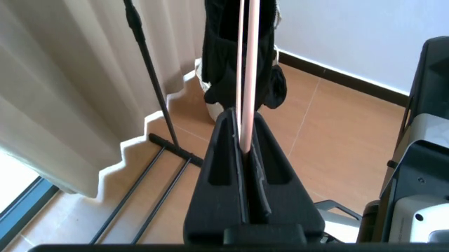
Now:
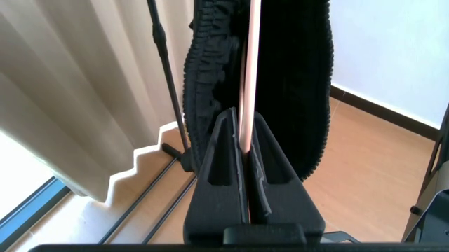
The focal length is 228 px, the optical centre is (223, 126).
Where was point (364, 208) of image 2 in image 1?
[349, 178]
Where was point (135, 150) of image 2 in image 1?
[121, 143]
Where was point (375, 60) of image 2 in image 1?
[352, 35]
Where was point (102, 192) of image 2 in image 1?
[92, 187]
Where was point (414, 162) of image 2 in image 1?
[392, 131]
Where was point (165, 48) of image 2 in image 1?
[141, 33]
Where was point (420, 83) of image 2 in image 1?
[394, 55]
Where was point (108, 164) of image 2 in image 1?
[96, 160]
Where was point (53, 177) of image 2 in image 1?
[39, 177]
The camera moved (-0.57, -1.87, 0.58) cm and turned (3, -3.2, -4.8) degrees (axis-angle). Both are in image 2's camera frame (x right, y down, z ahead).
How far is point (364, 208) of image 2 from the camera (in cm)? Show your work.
Same point in image 1: (349, 178)
Lens distortion: small
Without the rotation = (349, 178) rotated by (-3, 3.2, 4.8) degrees = (363, 204)
Disparity in y = 204 - 208 = -4 px, too small to triangulate
Depth by eye ~ 110.9 cm
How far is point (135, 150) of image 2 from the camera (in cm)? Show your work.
Same point in image 1: (121, 143)
Lens distortion: small
Without the rotation = (121, 143) rotated by (-3, 3.2, 4.8) degrees = (134, 147)
Disparity in y = 147 - 150 = -3 px, too small to triangulate
Depth by eye ~ 117.1 cm
